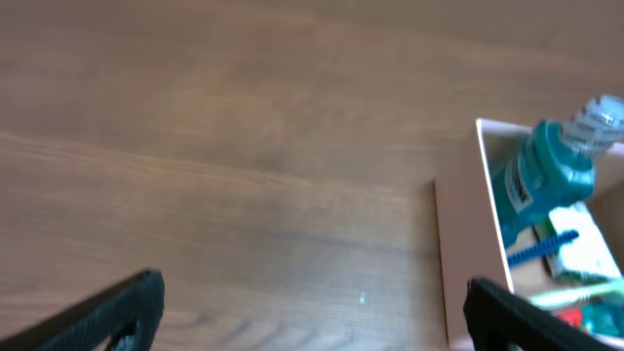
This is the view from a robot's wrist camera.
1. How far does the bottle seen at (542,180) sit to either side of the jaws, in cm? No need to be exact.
right 18
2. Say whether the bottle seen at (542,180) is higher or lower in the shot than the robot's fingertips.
higher
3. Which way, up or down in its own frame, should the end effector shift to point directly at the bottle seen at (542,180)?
down
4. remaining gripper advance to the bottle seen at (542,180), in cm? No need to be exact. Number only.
15
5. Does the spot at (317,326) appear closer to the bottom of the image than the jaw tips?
yes
